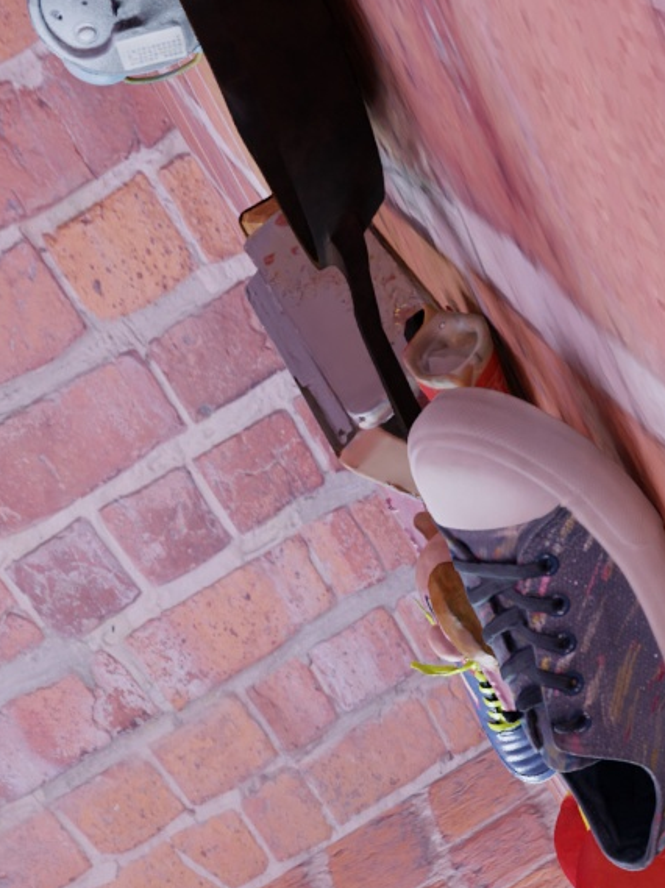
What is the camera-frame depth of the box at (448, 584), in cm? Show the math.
Edges: (442, 468), (505, 709)
True size across the line of sight ≈ 17.4 cm
Apparent size = √((505 - 442)² + (709 - 468)²) = 249 px
Focal length ≈ 1430 px
Depth = focal length × true size / apparent size = 1430 × 17.4 / 249 = 99.9 cm
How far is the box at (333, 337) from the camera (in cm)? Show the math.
Edges: (254, 205), (419, 495)
True size across the line of sight ≈ 20.5 cm
Apparent size = √((419 - 254)² + (495 - 205)²) = 334 px
Depth = focal length × true size / apparent size = 1430 × 20.5 / 334 = 87.8 cm
